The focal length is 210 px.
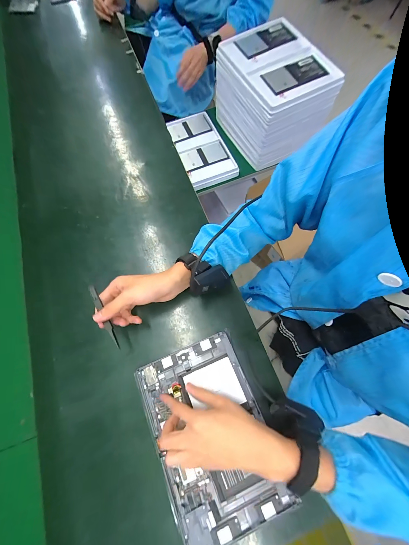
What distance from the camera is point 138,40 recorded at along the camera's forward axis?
3.267 ft

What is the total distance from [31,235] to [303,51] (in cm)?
89.4

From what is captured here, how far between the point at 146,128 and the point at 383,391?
704 mm

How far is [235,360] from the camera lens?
36.7cm

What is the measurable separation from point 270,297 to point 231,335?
0.632 ft

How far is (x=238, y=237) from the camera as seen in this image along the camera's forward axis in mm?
380

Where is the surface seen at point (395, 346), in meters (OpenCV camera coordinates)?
(0.223, 0.087, 0.249)

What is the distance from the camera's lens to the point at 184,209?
19.05 inches

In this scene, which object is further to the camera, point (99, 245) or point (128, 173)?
point (128, 173)

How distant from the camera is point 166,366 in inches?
14.40

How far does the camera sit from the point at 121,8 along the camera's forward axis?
31.28 inches

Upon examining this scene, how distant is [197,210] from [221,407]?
1.240 ft

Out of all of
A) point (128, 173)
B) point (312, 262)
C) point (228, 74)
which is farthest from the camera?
point (228, 74)

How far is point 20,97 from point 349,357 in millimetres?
923

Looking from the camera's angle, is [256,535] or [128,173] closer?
[256,535]

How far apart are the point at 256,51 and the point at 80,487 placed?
3.608 ft

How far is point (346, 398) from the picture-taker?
419 mm

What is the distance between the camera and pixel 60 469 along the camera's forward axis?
310 mm

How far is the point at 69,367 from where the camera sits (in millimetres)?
359

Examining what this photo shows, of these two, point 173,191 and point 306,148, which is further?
point 173,191

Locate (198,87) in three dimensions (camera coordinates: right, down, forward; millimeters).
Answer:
(-24, -748, 863)

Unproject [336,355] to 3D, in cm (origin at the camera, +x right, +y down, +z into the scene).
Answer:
(21.1, 13.2, 34.1)

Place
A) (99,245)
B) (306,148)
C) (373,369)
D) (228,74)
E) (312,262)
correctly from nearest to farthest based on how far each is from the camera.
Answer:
(373,369)
(306,148)
(312,262)
(99,245)
(228,74)
